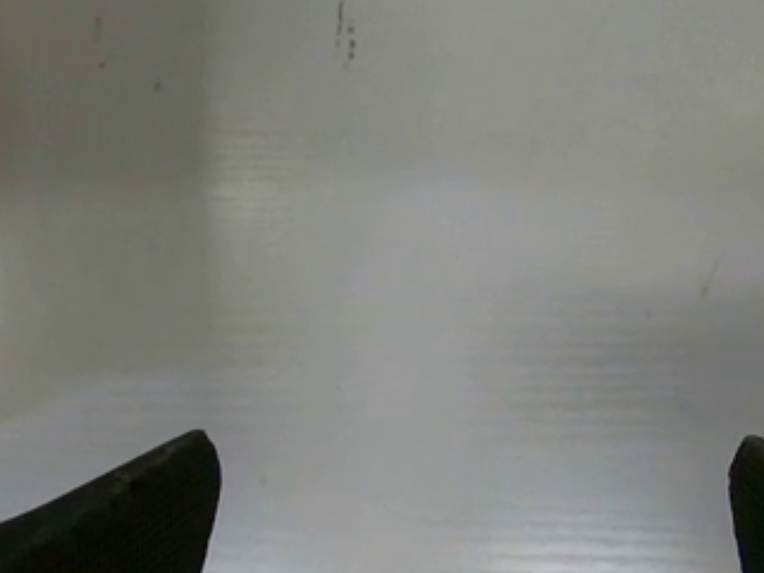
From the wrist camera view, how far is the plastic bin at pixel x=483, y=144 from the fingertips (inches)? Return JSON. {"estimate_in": 6.0}
